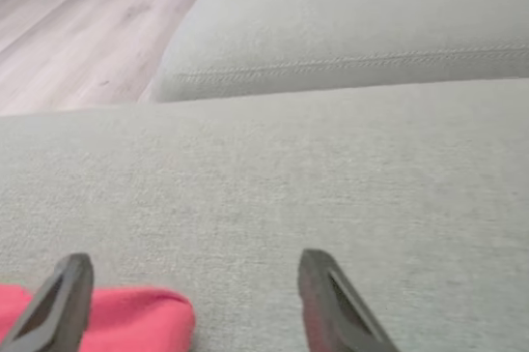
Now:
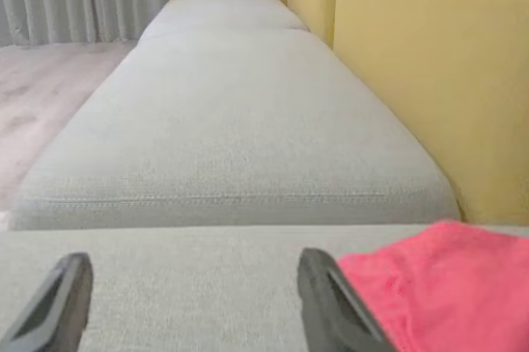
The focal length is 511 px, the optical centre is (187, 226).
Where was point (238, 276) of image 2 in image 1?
[438, 129]
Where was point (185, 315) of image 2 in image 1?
[384, 168]
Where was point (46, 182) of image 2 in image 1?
[189, 55]
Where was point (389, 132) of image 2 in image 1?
out of view
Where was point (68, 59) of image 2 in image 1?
out of view
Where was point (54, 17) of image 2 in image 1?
out of view
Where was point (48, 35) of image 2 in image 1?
out of view
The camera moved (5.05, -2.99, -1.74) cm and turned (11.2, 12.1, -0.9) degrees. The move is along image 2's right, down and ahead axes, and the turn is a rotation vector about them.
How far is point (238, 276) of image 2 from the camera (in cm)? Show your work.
Same point in image 1: (438, 129)
Lens distortion: small
Without the rotation = (438, 129) rotated by (-11.2, -12.1, 0.9) degrees = (313, 237)
Shift in x = 313 - 238 = 75 px
Pixels from centre = 313 - 187 = 126 px
Depth = (focal length · move right - pixels from centre · move ahead) / shift = (511 · 5.05 - 126 · (-1.74)) / 75 = (2580.55 - (-219.24)) / 75 = 2799.79 / 75 = 37.3 cm
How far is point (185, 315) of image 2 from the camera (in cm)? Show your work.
Same point in image 1: (384, 168)
Lens distortion: small
Without the rotation = (384, 168) rotated by (-11.2, -12.1, 0.9) degrees = (267, 271)
Shift in x = 267 - 185 = 82 px
Pixels from centre = 267 - 187 = 80 px
Depth = (focal length · move right - pixels from centre · move ahead) / shift = (511 · 5.05 - 80 · (-1.74)) / 82 = (2580.55 - (-139.2)) / 82 = 2719.75 / 82 = 33.2 cm
